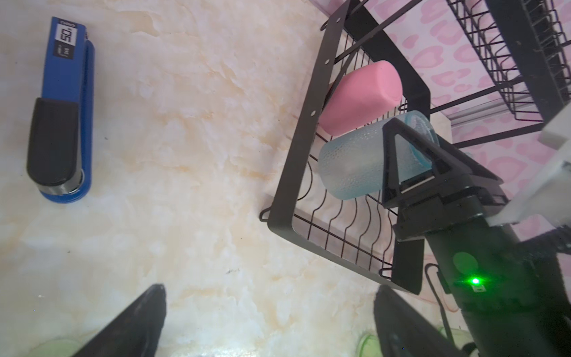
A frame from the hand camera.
greater camera distance (the spot at 101,23, the spot at 82,45): The spot at 101,23
closer to viewer the spot at 424,23 vs the spot at 72,266: The spot at 72,266
distance camera to the spot at 107,230: 208 millimetres
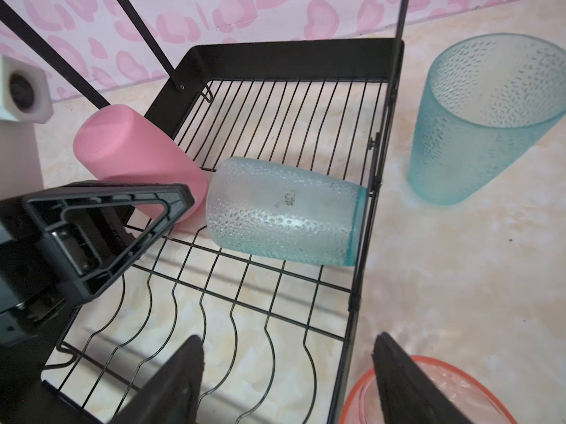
greater camera distance (the spot at 223,322, the spot at 302,48): The spot at 302,48
closer to viewer the spot at 544,295 vs the spot at 425,49: The spot at 544,295
distance camera to the spot at 417,229: 230 millimetres
